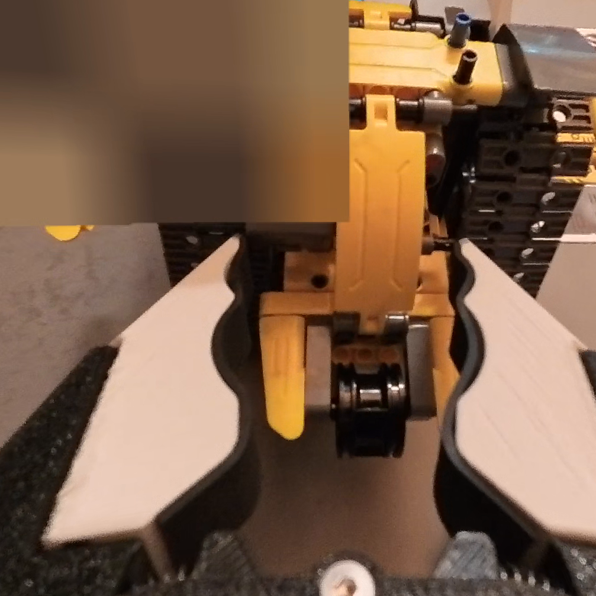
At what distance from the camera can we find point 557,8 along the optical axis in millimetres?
342

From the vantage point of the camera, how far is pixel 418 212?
127 mm

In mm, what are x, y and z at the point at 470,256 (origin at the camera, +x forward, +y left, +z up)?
(117, -45, 11)

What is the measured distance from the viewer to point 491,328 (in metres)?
0.093

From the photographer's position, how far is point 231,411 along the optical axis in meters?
0.081

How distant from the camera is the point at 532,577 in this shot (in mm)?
64

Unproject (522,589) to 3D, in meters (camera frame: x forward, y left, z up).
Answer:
(0.050, -0.025, -0.032)

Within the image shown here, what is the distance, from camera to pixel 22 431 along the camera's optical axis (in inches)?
3.23

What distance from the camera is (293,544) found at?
19.0 centimetres

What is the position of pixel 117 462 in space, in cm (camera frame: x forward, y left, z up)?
(7.4, 2.6, -2.4)

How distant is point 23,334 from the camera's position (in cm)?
23.6

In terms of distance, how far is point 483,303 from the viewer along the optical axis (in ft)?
0.328
